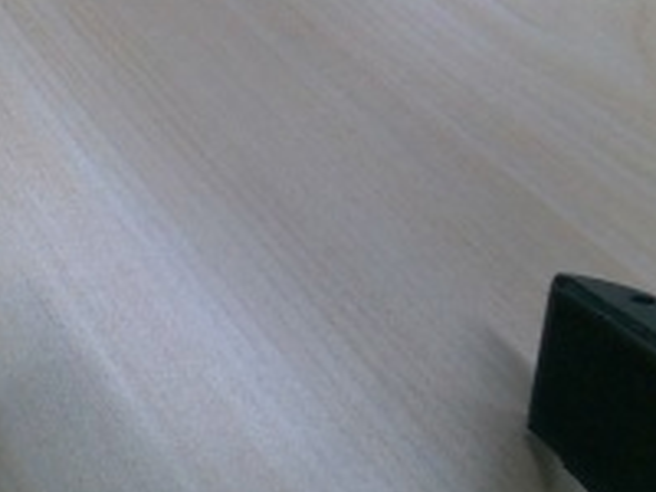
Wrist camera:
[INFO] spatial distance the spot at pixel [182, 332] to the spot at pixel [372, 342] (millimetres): 29
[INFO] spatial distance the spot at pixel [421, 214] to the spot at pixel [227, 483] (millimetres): 56
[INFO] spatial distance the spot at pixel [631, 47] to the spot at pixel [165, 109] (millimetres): 91
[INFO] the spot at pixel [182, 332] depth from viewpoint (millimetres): 107
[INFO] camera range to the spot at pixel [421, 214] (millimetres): 125
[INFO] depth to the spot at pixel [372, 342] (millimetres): 112
